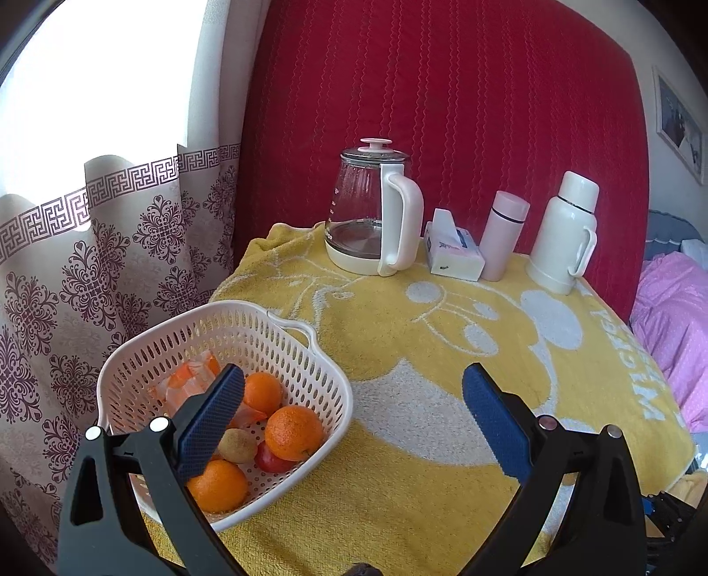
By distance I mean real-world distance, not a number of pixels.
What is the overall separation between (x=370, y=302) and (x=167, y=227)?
434mm

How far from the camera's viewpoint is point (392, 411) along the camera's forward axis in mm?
233

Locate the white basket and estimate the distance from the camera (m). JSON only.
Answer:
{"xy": [282, 350], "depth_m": 0.221}

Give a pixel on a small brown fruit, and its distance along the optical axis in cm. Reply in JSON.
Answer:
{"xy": [237, 445], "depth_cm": 15.3}

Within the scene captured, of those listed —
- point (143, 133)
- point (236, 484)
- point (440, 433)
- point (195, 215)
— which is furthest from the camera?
point (195, 215)

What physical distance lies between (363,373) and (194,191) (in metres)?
0.61

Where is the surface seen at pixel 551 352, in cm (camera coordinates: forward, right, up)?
(30.4, 28.4, -8.9)

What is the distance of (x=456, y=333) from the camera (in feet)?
1.07

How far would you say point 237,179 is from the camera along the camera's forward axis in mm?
805

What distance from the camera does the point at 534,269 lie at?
0.48 meters

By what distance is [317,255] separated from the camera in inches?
18.60

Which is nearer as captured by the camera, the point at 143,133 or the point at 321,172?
the point at 143,133

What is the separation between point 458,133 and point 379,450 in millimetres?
858

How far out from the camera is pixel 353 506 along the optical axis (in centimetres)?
15.5

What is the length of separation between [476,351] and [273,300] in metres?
0.27

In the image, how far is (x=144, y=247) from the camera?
439 mm

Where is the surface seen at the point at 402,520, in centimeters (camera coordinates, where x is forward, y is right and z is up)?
(14.4, 3.7, -17.0)

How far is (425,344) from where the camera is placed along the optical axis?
1.011 ft

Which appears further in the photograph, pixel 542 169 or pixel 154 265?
pixel 542 169
